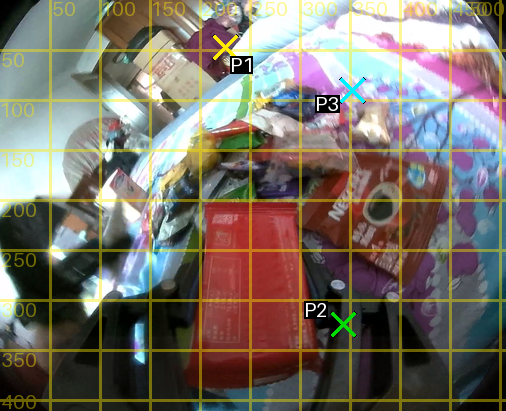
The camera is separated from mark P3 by 0.221 metres.
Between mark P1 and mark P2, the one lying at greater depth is mark P1.
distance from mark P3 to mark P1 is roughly 1.460 metres
